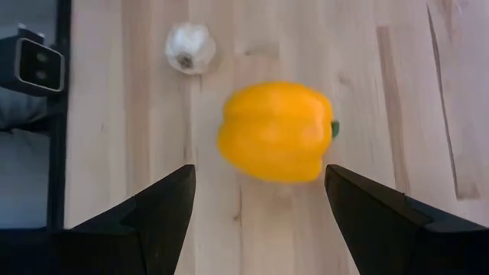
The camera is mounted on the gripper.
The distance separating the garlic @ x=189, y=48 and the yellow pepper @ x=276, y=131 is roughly 108 mm.
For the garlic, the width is 42 mm.
